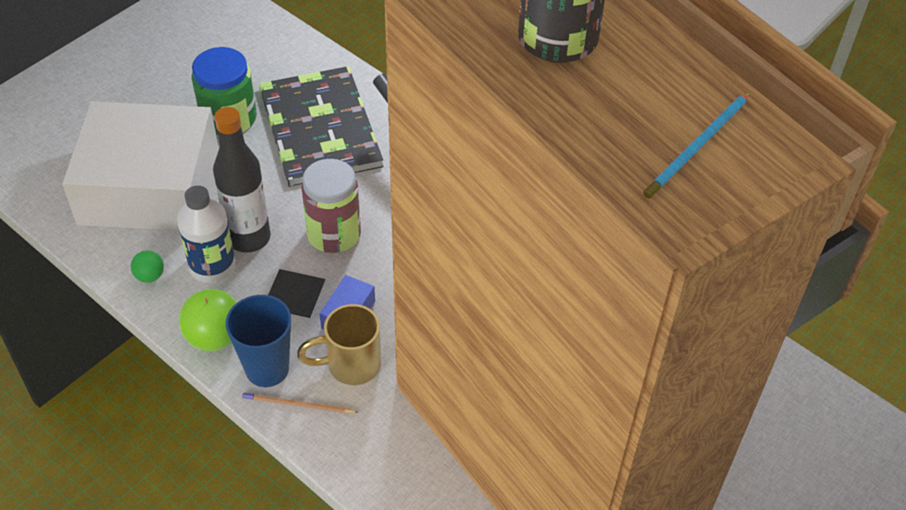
Prompt: Depth of the jar near <331, 205> from the viewer (meters)? Answer in JSON.
Response: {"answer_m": 1.54}

Prompt: Which one is less deep in the scene, the book near <319, 122> or the pencil near <297, 403>? Answer in JSON.
Response: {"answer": "pencil"}

Prompt: How far does the box near <139, 163> lie from the point of view of this shot (meters)? Answer in JSON.
Response: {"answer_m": 1.59}

Prompt: Could you check which is nearer to the camera, the spot at pixel <229, 217> or the spot at pixel <461, 416>? Answer in JSON.
Response: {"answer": "spot at pixel <461, 416>"}

Prompt: Determine whether the spot at pixel <720, 409> or the spot at pixel <348, 352> is closer to the camera. Answer in JSON.
Response: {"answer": "spot at pixel <720, 409>"}

Prompt: Need the camera-distance difference: the spot at pixel <170, 7> minus the spot at pixel <134, 196>. (in meters) Answer in JSON.
Response: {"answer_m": 0.34}

